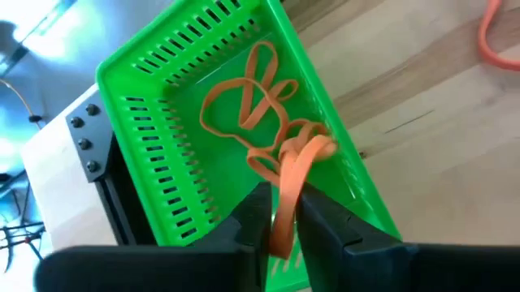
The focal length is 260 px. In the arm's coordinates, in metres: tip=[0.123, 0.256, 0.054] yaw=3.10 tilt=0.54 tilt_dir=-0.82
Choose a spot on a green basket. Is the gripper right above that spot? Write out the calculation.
Green basket: pixel (187, 139)
Going straight down, the gripper lands at: (315, 180)
Error right in the picture ~ -0.090 m
Error up in the picture ~ 0.027 m
Picture right, in the arm's axes = (cos(yaw), sin(yaw)) = (cos(3.10), sin(3.10)) = (-0.999, 0.042)
Picture up, in the arm's axes = (-sin(yaw), cos(yaw)) = (-0.042, -0.999)
Move = error right * picture right + error up * picture up = -0.090 * (-0.999, 0.042) + 0.027 * (-0.042, -0.999) = (0.089, -0.031) m
Goal = tip + move = (0.123, 0.256) + (0.089, -0.031) = (0.212, 0.225) m
Length of the move = sqrt(0.089**2 + (-0.031)**2) = 0.094 m
Lined up (within 0.02 m)? 0.094 >= 0.02, so no
